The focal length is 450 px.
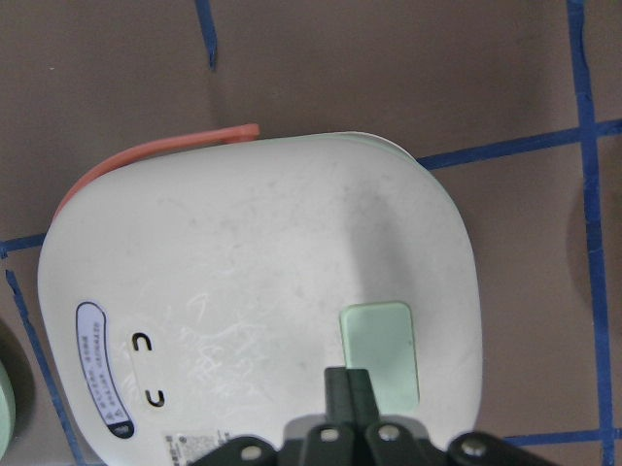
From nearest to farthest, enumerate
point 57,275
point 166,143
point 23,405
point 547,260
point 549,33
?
point 57,275
point 166,143
point 549,33
point 547,260
point 23,405

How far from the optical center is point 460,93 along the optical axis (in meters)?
0.306

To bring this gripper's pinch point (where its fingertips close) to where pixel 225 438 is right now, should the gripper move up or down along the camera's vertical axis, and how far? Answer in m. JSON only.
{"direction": "down", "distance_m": 0.025}

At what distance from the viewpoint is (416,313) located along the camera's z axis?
0.162m

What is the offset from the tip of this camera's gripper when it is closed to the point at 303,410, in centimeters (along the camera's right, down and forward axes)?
(-1.6, 1.0, 1.6)

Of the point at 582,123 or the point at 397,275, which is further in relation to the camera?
the point at 582,123

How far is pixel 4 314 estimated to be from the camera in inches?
16.49

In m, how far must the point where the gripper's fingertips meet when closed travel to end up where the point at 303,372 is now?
0.020

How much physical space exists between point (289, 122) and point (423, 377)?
0.219 metres

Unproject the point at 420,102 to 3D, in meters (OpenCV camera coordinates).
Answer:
(0.072, -0.089, 0.312)

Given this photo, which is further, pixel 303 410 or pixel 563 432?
pixel 563 432

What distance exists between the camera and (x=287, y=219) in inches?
6.27

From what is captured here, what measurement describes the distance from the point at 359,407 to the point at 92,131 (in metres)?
0.324

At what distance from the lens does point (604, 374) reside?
34.1 cm

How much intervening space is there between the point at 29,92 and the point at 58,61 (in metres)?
0.038

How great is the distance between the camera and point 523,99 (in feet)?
0.988

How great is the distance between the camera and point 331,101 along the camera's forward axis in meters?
0.321

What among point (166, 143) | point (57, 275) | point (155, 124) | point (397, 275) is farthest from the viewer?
point (155, 124)

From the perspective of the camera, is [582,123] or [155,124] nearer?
[582,123]

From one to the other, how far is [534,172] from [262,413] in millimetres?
246

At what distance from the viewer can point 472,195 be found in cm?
32.2

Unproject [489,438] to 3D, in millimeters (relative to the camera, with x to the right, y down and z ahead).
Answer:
(41, 50, 107)

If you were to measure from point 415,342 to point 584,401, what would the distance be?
0.885 feet

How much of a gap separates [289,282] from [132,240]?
6.2 cm

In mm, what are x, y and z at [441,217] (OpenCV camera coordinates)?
(45, -4, 162)

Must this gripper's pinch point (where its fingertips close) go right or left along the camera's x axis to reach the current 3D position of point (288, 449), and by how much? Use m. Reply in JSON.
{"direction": "left", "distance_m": 0.018}

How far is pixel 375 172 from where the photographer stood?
157 millimetres
